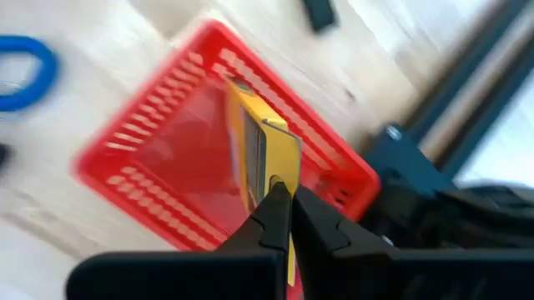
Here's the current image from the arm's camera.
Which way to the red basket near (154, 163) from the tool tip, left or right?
left
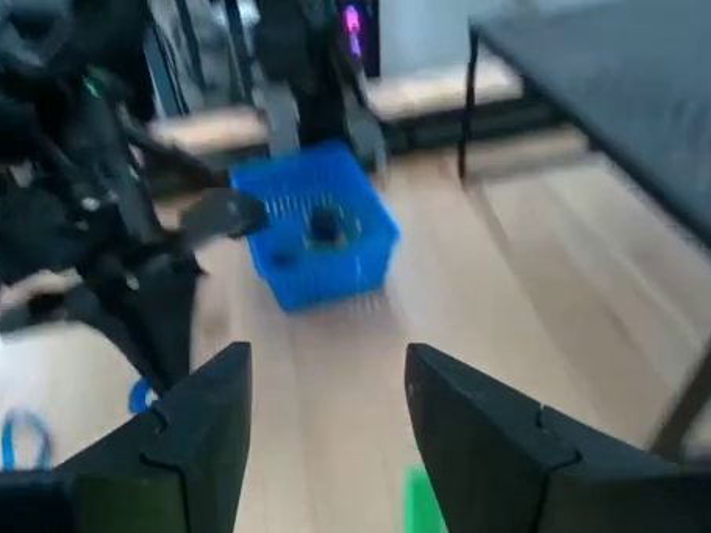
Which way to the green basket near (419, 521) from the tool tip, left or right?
right
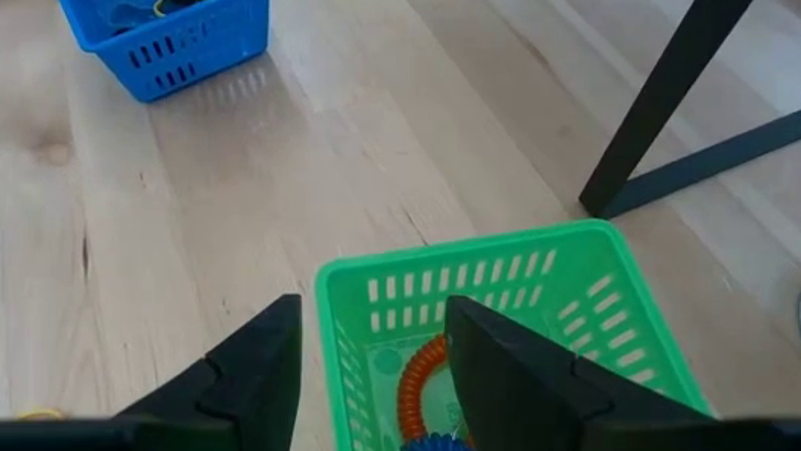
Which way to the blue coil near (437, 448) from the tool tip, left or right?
right
